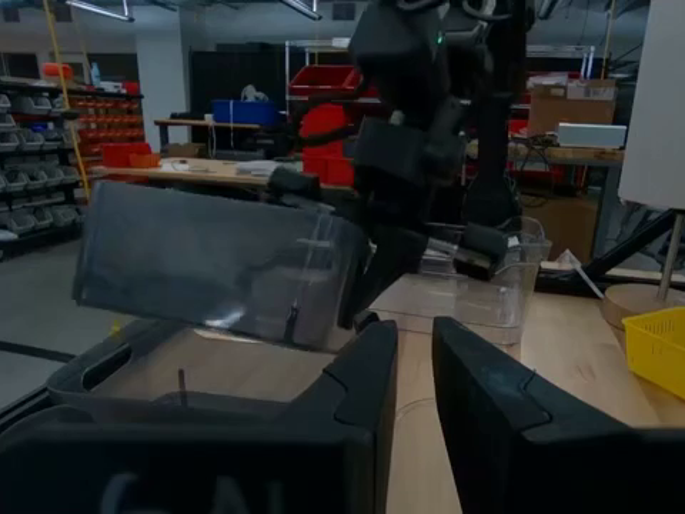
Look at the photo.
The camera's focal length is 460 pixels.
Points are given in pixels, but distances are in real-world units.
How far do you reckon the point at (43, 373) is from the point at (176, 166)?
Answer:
Roughly 148 centimetres.
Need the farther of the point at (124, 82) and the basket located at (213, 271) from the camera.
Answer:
The point at (124, 82).
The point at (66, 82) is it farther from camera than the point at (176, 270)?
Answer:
Yes.
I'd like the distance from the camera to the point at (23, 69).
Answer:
Roughly 475 centimetres.
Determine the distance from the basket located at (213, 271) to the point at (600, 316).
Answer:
Roughly 58 centimetres.
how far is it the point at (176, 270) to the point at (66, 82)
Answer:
Roughly 500 centimetres.
